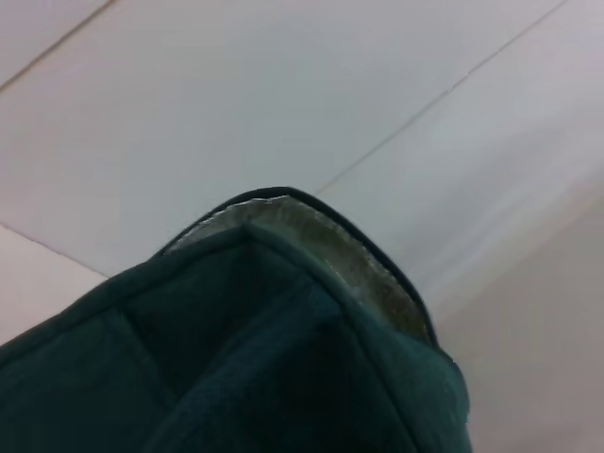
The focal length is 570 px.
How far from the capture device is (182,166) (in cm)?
51.5

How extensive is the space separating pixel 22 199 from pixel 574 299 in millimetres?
1489

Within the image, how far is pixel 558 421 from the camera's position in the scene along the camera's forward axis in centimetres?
150.4

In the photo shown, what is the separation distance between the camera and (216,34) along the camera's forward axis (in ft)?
1.399

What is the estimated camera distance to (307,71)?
0.507 m

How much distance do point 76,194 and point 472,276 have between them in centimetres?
109.2

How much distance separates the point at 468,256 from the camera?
122.8 cm

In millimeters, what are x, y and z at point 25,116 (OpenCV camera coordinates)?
(-184, -77, 395)

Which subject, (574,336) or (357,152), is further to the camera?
(574,336)

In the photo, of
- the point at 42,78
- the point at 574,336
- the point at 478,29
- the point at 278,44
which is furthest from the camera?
the point at 574,336

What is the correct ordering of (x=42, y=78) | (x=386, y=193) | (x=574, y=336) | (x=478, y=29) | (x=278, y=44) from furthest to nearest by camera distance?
1. (x=574, y=336)
2. (x=386, y=193)
3. (x=478, y=29)
4. (x=278, y=44)
5. (x=42, y=78)

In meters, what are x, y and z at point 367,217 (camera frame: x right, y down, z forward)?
(0.100, -0.016, 0.801)

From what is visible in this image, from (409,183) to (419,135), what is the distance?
0.099m

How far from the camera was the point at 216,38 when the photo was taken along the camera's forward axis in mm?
429

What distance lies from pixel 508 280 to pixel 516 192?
0.593 metres

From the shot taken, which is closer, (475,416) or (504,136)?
(504,136)

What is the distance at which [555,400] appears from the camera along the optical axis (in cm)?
151.7

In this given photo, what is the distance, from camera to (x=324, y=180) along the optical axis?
661mm

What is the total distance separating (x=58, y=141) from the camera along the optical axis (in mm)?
425

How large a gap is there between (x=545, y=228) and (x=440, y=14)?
1014mm

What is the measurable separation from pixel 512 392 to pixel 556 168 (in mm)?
702

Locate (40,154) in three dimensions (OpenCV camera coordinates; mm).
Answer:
(-187, -55, 425)

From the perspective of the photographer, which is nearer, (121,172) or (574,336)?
(121,172)
